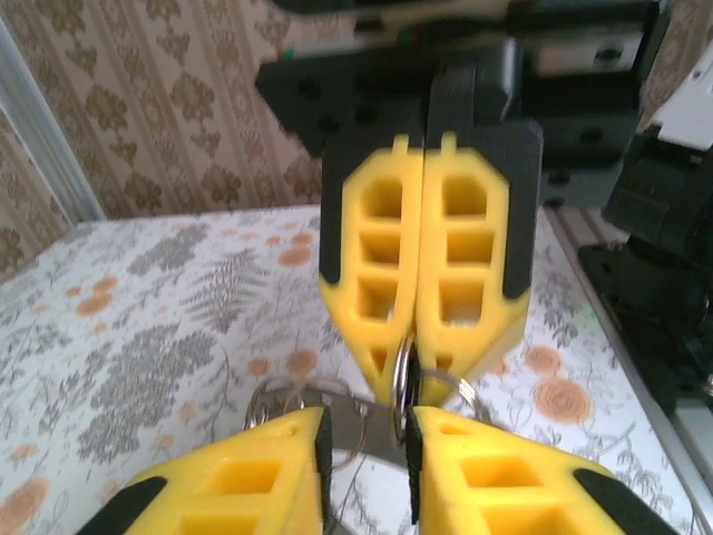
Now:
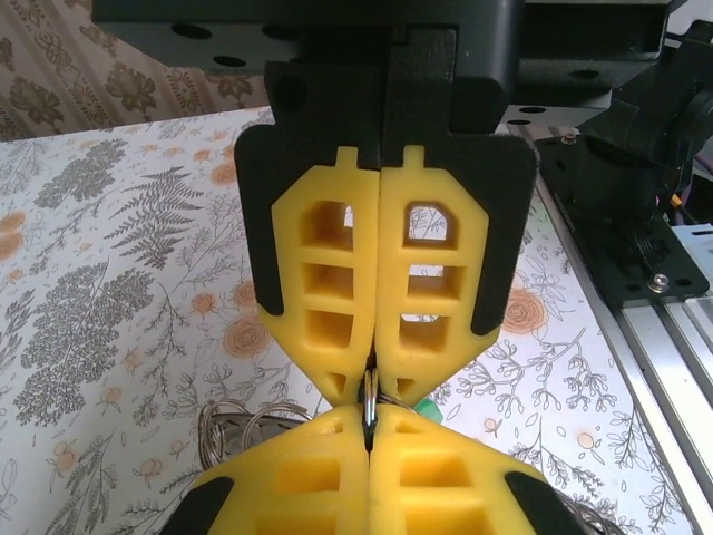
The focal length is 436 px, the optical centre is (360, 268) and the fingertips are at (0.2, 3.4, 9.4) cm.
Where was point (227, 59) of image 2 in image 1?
[328, 122]
